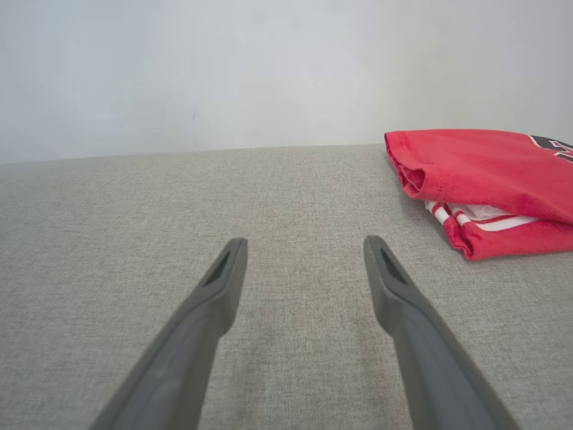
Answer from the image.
(1) What distance separates the surface at (220, 374) from the folded red garment at (518, 180)? Use inches.
Solution: I get 9.3 inches.
(2) Say whether the surface at (67, 171) sits closer to the lens than the surface at (319, 370) does. True or false?
Solution: false
(3) Which sits further from the lens, the surface at (282, 125) or the folded red garment at (518, 180)?
Solution: Farther: the surface at (282, 125)
(4) depth of the surface at (288, 241)
Use inches.
Solution: Around 7.9 inches.
(5) How far does the camera sit from the surface at (220, 374)? Use inches.
Solution: Roughly 5.2 inches from the viewpoint.
(6) What's the depth to the surface at (404, 122)? Use inches.
Solution: It's about 20.6 inches away.
(7) I'd like the distance from the camera to the surface at (159, 125). Use inches.
Solution: 21.5 inches.
